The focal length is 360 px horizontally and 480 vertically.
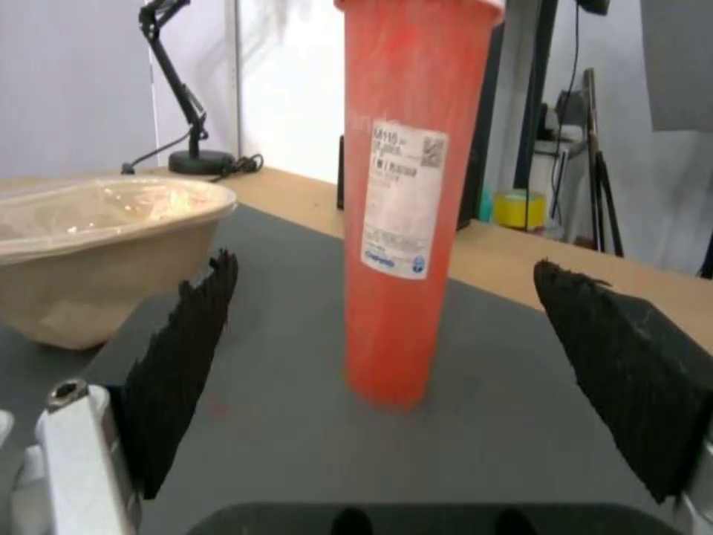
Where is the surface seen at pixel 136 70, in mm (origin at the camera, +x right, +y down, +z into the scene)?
(-686, -456, 1112)

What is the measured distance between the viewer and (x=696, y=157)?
2050mm

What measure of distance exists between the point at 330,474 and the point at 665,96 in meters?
1.816

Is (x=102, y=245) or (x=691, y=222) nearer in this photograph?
(x=102, y=245)

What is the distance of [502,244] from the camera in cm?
53.9

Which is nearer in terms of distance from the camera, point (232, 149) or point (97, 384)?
point (97, 384)

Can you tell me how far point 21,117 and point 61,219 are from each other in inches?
35.66

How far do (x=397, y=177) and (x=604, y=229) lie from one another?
2.573 m

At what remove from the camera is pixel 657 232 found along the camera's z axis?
2.213 meters

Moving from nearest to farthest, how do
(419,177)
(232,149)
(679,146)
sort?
(419,177) → (232,149) → (679,146)

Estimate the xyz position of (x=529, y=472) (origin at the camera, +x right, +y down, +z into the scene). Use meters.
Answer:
(0.099, 0.088, 0.204)

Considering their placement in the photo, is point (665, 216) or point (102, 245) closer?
point (102, 245)

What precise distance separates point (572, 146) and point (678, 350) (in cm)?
204.4

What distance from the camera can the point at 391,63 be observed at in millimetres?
160

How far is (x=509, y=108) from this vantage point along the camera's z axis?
1020 mm

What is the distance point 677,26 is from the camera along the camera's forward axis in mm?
1252

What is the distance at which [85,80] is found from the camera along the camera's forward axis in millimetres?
1010

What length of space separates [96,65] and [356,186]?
46.78 inches

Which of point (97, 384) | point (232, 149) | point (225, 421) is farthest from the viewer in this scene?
point (232, 149)

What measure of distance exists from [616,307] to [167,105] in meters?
1.302

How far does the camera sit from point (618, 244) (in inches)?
75.08

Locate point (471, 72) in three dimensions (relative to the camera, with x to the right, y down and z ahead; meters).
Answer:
(0.054, -0.068, 0.168)

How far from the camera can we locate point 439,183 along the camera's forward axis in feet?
0.588
